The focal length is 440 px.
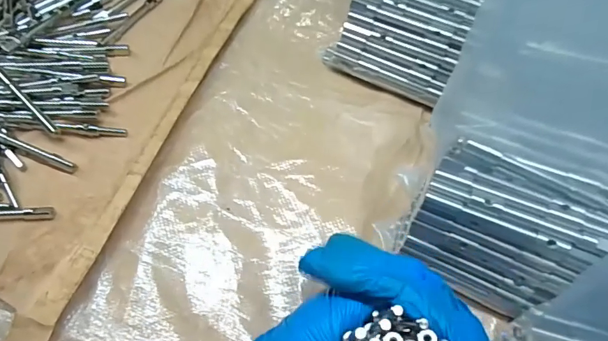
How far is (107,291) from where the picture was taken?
316 mm

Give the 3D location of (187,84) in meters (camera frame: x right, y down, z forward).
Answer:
(-0.106, -0.078, 0.395)

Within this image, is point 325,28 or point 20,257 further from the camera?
point 325,28

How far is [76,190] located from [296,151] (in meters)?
0.19

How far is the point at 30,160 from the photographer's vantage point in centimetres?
37.7

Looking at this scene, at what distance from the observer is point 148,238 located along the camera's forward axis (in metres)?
0.33

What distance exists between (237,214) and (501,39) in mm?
235

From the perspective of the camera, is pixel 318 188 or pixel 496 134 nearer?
pixel 496 134

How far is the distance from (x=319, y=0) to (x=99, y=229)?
0.32 metres

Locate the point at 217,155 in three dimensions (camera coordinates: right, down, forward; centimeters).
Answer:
(-7.5, -1.3, 37.4)

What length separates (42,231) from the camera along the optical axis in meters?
0.33

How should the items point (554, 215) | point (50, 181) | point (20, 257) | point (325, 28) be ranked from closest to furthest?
point (554, 215), point (20, 257), point (50, 181), point (325, 28)

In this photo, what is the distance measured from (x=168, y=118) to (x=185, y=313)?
0.17m

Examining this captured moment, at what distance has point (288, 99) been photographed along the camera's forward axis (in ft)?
1.36

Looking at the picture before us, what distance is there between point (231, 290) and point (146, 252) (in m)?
0.07

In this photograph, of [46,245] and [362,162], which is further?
[362,162]

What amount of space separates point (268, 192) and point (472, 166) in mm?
155

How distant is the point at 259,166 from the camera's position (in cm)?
37.5

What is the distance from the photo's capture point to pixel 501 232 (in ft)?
0.95

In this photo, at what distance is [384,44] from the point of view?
39.9 cm

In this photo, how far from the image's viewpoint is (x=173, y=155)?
1.219 ft

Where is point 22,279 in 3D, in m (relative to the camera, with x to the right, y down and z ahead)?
(-0.209, 0.080, 0.298)

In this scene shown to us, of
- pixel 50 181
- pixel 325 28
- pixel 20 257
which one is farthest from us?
pixel 325 28
